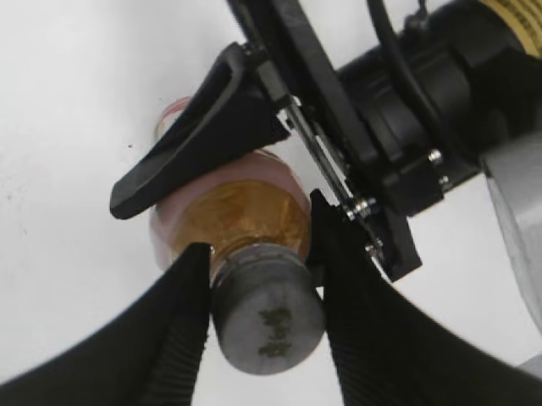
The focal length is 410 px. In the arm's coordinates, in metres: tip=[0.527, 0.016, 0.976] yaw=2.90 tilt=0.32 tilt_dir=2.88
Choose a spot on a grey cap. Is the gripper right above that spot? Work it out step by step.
Grey cap: at (268, 326)
Where the gripper would land: (269, 274)
Error right in the picture ≈ -0.007 m
Error up in the picture ≈ 0.000 m
Picture right, in the arm's axes = (cos(yaw), sin(yaw)) = (cos(2.90), sin(2.90)) = (-0.971, 0.239)
Picture up, in the arm's axes = (-sin(yaw), cos(yaw)) = (-0.239, -0.971)
Move = error right · picture right + error up · picture up = -0.007 · (-0.971, 0.239) + 0.000 · (-0.239, -0.971) = (0.007, -0.002) m
New position = tip + move = (0.527, 0.016) + (0.007, -0.002) = (0.534, 0.014) m
Length of the move = √(0.007² + (-0.002)²) = 0.007 m
Lined up (within 0.02 m)? 0.007 < 0.02, so yes
